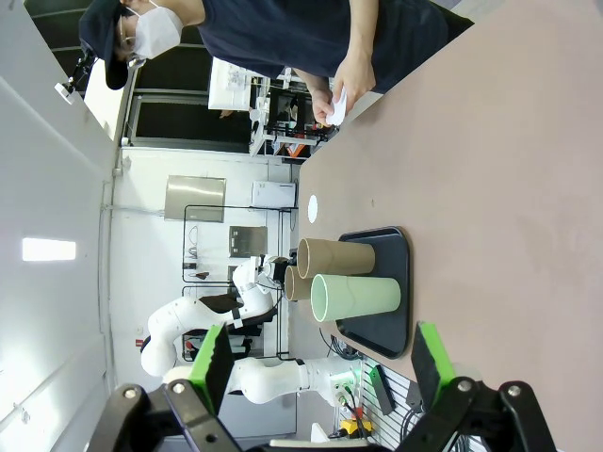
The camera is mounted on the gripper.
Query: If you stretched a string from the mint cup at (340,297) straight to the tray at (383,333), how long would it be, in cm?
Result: ~17.8 cm.
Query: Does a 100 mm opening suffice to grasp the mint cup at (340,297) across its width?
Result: Yep.
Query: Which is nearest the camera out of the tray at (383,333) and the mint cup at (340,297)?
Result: The mint cup.
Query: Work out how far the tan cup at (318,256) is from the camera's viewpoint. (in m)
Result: ~0.681 m.
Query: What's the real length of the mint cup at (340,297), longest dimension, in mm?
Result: ~172 mm.
